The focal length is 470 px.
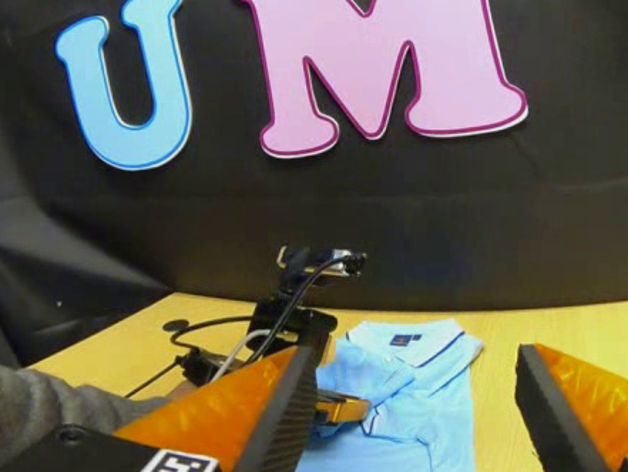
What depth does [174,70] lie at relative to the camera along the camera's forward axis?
61.9 cm

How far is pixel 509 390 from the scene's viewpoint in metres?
0.49

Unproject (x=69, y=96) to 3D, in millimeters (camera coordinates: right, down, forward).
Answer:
(-478, -263, 742)

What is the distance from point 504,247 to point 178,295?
2.251ft

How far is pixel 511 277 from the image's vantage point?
2.062 feet

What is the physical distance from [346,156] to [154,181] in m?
0.36

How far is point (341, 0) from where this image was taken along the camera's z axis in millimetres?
492

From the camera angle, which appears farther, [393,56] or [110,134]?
[110,134]

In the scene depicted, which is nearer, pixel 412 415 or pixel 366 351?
pixel 412 415

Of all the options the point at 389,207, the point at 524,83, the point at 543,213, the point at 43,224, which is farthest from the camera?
the point at 43,224

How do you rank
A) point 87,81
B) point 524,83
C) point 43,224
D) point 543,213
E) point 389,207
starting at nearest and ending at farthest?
point 524,83, point 543,213, point 389,207, point 87,81, point 43,224

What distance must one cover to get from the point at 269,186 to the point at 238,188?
56 mm

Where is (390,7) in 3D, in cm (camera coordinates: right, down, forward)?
(8.4, -30.7, 47.6)

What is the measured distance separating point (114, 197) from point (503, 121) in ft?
2.28

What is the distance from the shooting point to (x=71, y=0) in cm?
65.1

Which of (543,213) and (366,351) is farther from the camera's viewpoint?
(366,351)

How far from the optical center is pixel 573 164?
49.4cm

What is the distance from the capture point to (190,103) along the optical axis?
0.65m

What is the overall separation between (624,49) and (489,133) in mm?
209

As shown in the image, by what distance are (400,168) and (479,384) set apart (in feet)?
1.09

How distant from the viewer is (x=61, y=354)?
0.73 meters

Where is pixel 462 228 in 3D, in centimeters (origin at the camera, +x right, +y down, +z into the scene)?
(20.1, -0.7, 60.2)

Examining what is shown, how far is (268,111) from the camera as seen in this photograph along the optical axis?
60.0cm
